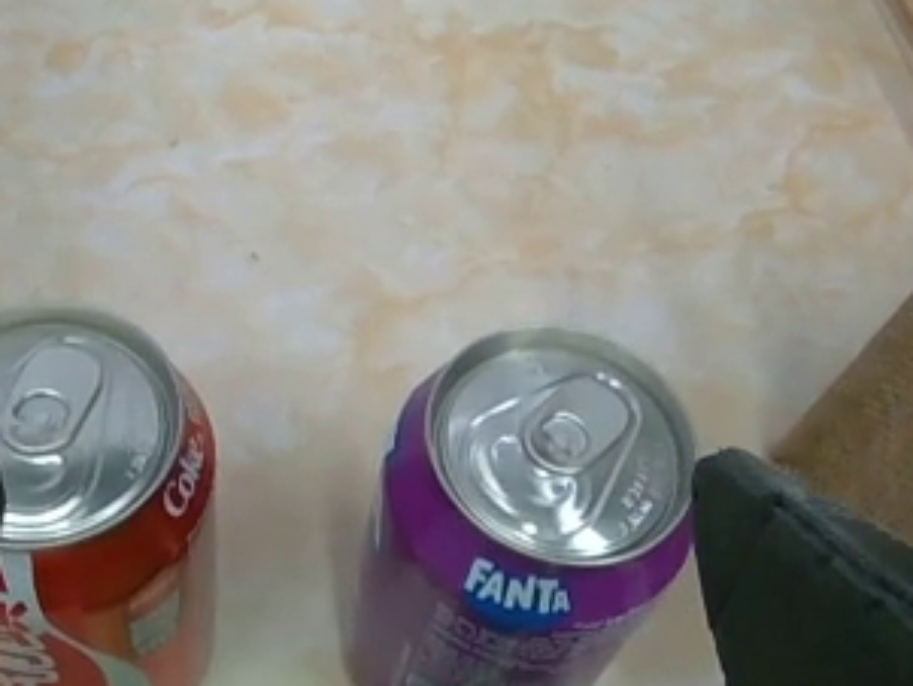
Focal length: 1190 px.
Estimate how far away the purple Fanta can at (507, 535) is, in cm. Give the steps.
Real size ≈ 6.0 cm
Edges: (377, 504), (675, 575)
Apparent size = √((675 − 377)² + (575 − 504)²) = 306 px
Depth = focal length × real size / apparent size = 1190 × 6.0 / 306 = 23.3 cm
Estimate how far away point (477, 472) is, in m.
0.227
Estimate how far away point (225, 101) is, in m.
0.440
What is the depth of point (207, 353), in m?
0.372
